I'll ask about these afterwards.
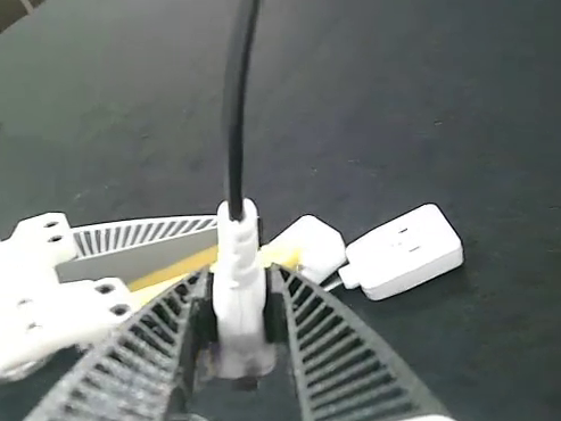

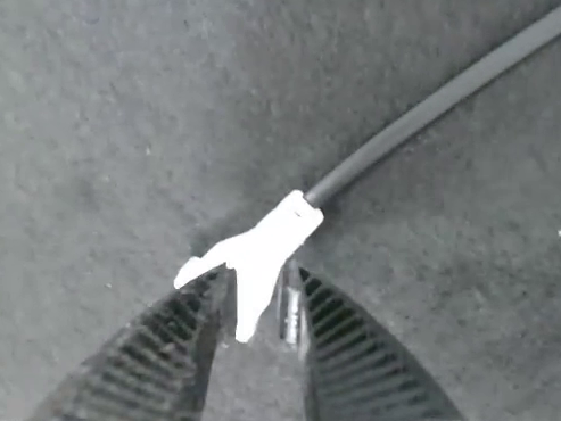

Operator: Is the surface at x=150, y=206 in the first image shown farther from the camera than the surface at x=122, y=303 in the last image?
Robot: yes
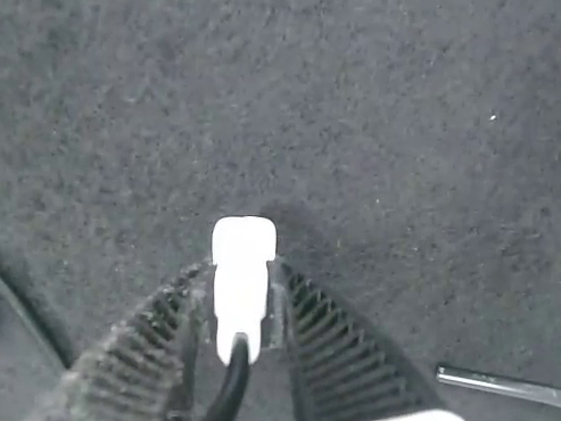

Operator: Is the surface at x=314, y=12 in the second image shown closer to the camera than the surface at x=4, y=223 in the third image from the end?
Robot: yes
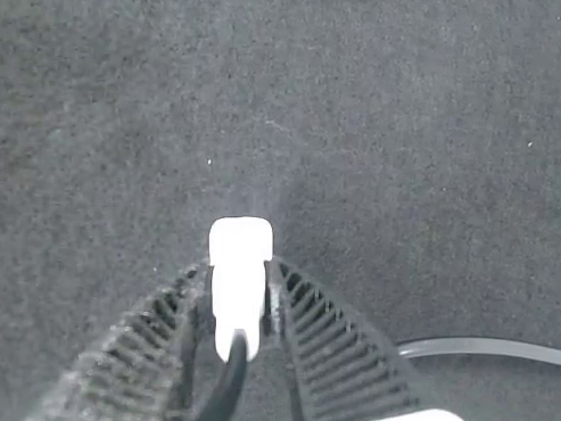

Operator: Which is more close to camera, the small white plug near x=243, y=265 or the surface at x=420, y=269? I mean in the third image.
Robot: the small white plug near x=243, y=265
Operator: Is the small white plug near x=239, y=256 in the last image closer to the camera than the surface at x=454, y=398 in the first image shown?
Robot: yes
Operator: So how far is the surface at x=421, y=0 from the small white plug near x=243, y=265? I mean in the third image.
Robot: approximately 8 cm
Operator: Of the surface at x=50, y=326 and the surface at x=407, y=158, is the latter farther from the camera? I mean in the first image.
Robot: yes
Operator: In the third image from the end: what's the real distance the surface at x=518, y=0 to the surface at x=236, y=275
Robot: approximately 9 cm
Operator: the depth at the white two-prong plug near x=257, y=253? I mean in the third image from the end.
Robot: approximately 13 cm
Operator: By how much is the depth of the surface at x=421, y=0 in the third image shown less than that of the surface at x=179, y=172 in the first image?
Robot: 24 cm
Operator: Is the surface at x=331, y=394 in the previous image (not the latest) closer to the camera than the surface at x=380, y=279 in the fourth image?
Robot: yes
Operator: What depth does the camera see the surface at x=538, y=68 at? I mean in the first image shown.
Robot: approximately 32 cm
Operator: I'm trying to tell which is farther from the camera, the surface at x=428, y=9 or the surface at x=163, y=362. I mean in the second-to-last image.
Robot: the surface at x=428, y=9
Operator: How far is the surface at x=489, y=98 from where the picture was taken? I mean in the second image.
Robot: approximately 12 cm
